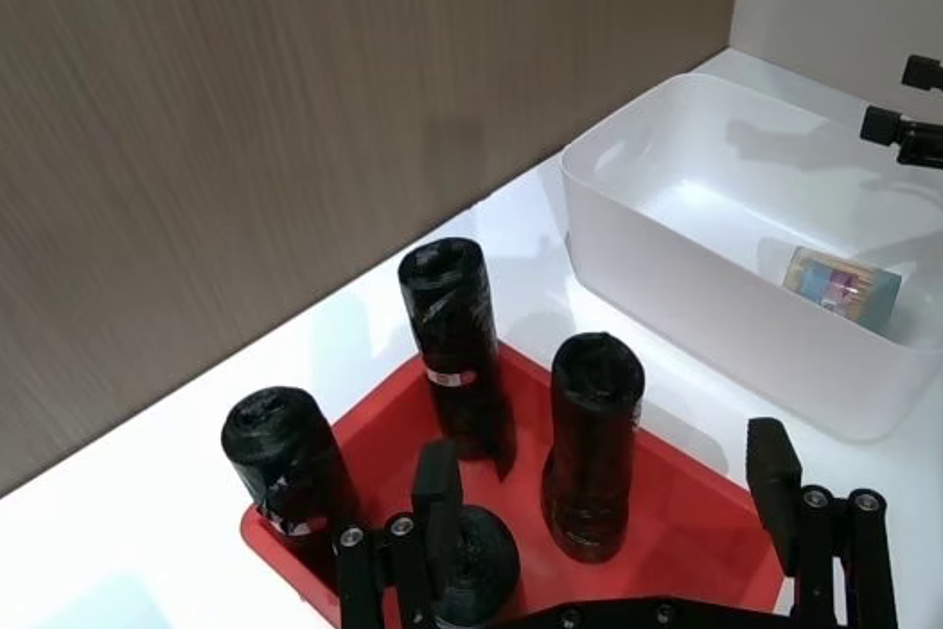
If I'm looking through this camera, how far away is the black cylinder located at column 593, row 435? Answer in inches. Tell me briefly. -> 12.8 inches, roughly.
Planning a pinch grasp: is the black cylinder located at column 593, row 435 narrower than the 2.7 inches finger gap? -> Yes
